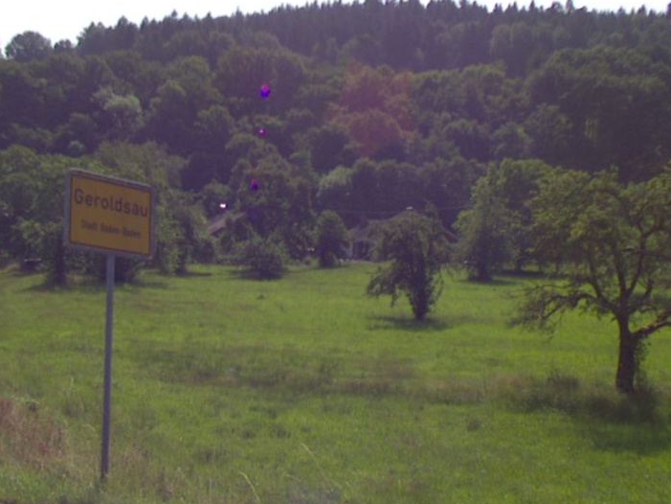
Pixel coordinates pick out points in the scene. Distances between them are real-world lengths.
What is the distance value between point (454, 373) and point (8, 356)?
15.3 metres

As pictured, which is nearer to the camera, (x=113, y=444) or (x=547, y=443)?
(x=113, y=444)

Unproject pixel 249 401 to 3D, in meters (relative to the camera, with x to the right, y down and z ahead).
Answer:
(-2.43, 4.06, 26.48)

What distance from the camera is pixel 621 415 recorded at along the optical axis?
2570cm

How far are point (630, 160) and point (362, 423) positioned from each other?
12.0m

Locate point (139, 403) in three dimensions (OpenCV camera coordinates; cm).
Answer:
(-520, 389, 2475)

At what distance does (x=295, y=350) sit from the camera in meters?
36.8

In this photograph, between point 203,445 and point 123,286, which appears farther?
point 123,286

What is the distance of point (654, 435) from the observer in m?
23.1

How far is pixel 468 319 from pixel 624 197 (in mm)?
25565

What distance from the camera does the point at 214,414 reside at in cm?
2370

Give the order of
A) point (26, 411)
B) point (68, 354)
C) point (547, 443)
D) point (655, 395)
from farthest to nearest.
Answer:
1. point (68, 354)
2. point (655, 395)
3. point (547, 443)
4. point (26, 411)

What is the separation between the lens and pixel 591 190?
89.9 feet

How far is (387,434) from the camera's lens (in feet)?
73.2

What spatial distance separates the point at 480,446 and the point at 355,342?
61.5ft

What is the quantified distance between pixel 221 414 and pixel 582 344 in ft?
73.0

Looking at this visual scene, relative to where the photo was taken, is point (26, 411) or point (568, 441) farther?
point (568, 441)

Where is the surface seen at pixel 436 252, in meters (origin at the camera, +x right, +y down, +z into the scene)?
(5.28, 0.03, 51.72)

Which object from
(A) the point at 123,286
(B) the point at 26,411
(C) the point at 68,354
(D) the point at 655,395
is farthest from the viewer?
(A) the point at 123,286

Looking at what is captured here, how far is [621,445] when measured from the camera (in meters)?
22.0

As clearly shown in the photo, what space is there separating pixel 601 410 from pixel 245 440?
1028cm

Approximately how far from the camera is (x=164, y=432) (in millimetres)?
21572

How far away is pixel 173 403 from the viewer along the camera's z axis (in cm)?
2497
